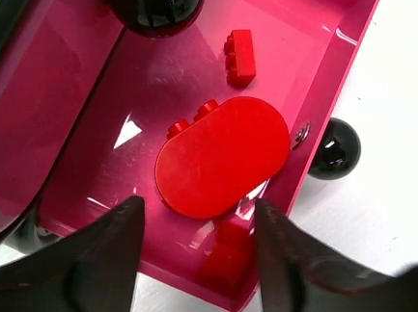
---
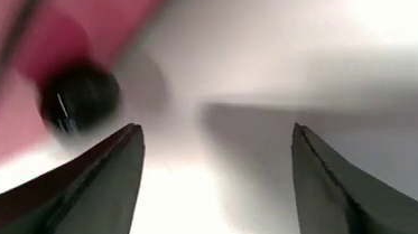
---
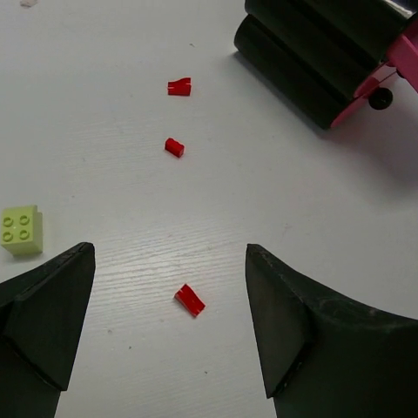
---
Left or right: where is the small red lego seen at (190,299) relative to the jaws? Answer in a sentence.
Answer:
To bring the tool in line with the small red lego seen at (190,299), nudge it right.
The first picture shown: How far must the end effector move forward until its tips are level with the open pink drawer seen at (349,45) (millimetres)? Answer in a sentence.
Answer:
The gripper's remaining advance to be level with the open pink drawer seen at (349,45) is 73 mm.
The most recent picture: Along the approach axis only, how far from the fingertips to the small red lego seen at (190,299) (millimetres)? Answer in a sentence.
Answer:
The forward offset of the small red lego seen at (190,299) from the gripper's fingertips along the approach axis is 76 mm.
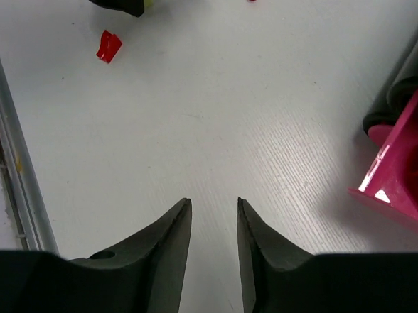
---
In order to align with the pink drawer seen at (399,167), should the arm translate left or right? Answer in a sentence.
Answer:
Relative to the gripper, the pink drawer seen at (399,167) is on the right.
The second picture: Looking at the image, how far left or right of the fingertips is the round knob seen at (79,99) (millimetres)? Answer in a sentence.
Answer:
The arm's lateral step to align the jaws with the round knob seen at (79,99) is 49 mm to the left.
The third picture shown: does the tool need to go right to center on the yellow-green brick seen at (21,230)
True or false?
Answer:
false
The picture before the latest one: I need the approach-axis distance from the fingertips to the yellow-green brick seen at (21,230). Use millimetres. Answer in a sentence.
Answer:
Along the gripper's pointing direction, the yellow-green brick seen at (21,230) lies ahead of the fingertips by 121 mm.
